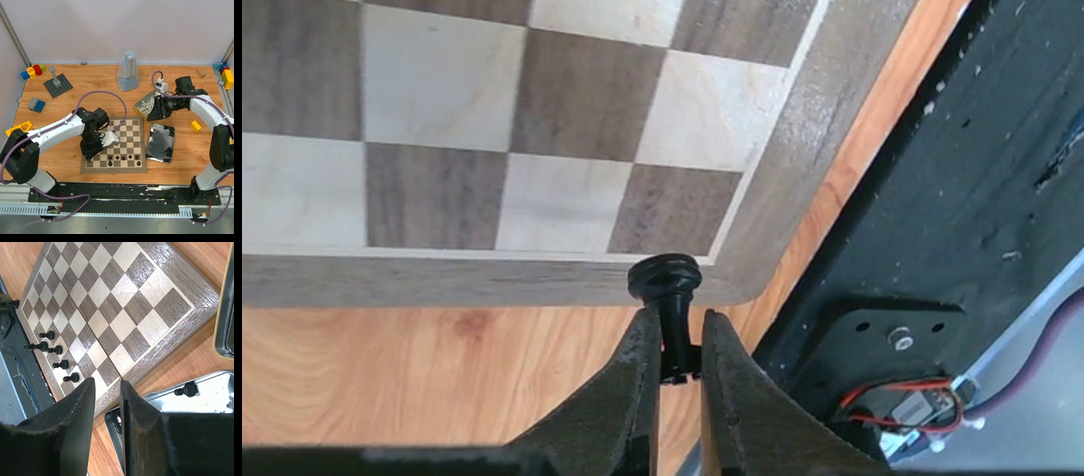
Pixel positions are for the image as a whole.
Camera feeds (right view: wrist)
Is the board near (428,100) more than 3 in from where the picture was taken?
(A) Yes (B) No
(A)
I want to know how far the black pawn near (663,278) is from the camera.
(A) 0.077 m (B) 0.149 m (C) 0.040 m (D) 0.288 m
(B)
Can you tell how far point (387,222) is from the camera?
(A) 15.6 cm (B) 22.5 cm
(A)
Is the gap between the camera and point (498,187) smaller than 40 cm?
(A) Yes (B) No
(A)
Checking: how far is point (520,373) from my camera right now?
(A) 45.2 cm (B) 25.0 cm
(B)
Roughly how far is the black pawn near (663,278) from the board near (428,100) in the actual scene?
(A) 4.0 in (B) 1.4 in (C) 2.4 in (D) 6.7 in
(C)
